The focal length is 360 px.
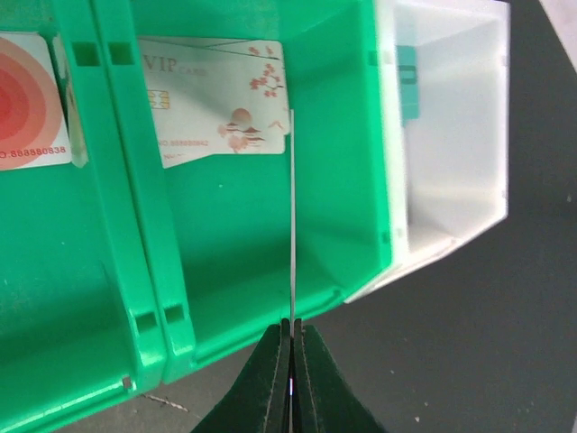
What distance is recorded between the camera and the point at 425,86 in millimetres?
272

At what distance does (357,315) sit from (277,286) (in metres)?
0.106

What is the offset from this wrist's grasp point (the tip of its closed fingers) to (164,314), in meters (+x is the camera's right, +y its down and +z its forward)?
(-0.045, 0.001, 0.030)

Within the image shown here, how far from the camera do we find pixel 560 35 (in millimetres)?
439

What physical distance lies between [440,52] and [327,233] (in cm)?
16.0

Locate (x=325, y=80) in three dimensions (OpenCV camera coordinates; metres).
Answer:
(0.020, -0.074, 0.189)

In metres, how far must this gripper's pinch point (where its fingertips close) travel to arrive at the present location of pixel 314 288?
0.123

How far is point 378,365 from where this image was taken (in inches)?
12.52

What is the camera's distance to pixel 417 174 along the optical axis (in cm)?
29.4

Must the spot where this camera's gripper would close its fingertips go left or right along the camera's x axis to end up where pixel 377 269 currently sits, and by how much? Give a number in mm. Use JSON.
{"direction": "right", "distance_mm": 47}

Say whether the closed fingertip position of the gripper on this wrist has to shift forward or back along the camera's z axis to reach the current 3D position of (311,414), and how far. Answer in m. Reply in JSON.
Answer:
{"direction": "back", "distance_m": 0.042}

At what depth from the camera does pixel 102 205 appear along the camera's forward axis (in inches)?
4.45

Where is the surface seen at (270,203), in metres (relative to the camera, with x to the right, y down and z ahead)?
(-0.012, -0.010, 0.231)

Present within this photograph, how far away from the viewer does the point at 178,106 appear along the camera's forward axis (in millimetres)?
182

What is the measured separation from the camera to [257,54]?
201 millimetres

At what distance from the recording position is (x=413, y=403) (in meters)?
0.355

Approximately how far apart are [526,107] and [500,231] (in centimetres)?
14.9

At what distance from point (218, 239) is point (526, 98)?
40.4cm

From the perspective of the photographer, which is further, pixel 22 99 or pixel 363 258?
pixel 363 258

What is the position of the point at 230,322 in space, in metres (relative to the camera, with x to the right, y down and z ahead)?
(-0.031, 0.055, 0.188)

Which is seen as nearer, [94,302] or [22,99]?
[22,99]

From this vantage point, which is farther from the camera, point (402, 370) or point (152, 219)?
point (402, 370)

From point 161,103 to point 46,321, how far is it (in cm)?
12.3

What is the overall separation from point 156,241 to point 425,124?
235 mm

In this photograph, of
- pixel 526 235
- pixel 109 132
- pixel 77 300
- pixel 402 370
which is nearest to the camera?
pixel 109 132

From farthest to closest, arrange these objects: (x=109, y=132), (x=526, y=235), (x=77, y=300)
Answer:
(x=526, y=235) > (x=77, y=300) > (x=109, y=132)

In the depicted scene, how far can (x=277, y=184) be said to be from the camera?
23.2 cm
